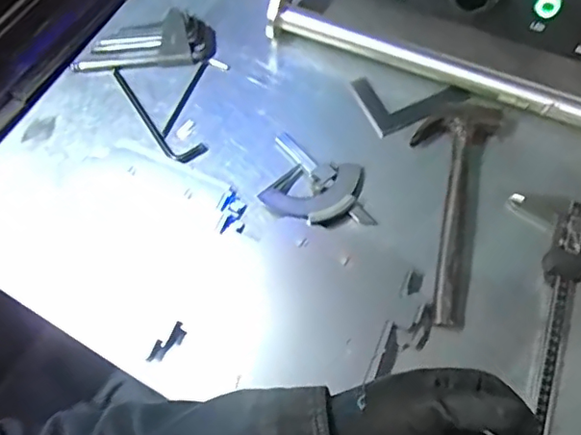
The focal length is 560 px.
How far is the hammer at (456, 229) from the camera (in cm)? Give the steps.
Opposite edges: (475, 104), (434, 324)
Physical size across the line of sight ≈ 24.4 cm
Size in pixels = √((475 - 434)² + (324 - 104)²) = 224 px
Depth = focal length × physical size / size in pixels = 560 × 24.4 / 224 = 61.0 cm
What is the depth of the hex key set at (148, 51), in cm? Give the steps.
Opposite edges: (92, 45), (207, 150)
Physical size across the line of sight ≈ 19.1 cm
Size in pixels = √((207 - 92)² + (150 - 45)²) = 156 px
Depth = focal length × physical size / size in pixels = 560 × 19.1 / 156 = 68.6 cm
